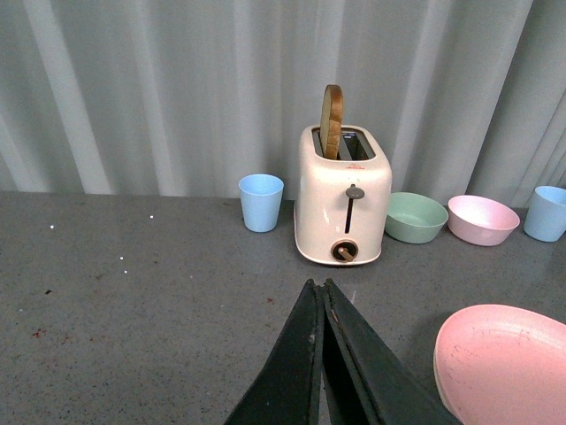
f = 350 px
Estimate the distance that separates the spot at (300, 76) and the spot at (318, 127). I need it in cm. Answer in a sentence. The estimated distance from the spot at (318, 127) to the spot at (300, 76) is 9.5 cm.
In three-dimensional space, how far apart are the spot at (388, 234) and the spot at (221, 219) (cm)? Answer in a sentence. Between the spot at (388, 234) and the spot at (221, 219), the distance is 31.0 cm.
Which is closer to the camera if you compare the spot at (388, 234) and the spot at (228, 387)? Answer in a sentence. Checking the spot at (388, 234) against the spot at (228, 387), the one with less depth is the spot at (228, 387).
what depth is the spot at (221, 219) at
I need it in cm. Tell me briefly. The scene depth at the spot at (221, 219) is 66.9 cm.
